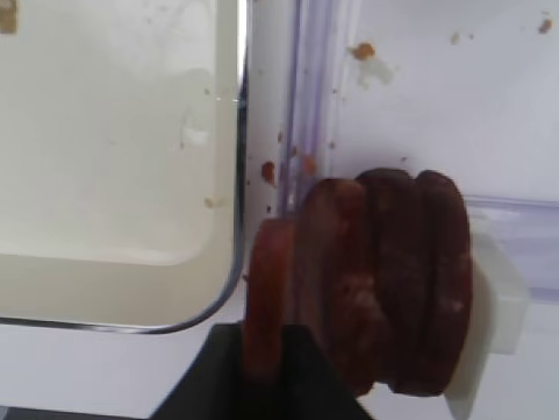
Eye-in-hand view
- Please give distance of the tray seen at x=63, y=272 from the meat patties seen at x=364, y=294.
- 10.7 cm
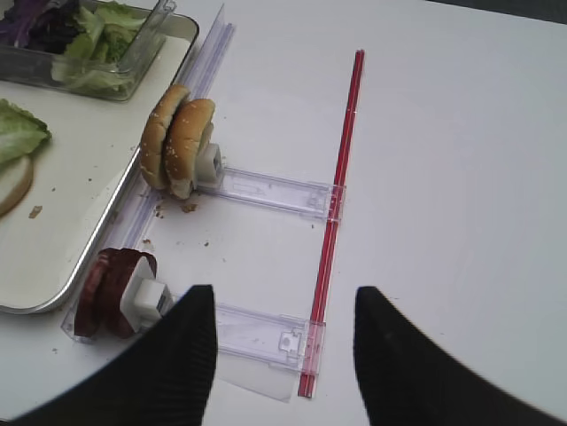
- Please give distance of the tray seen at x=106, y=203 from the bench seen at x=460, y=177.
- 33.4 cm
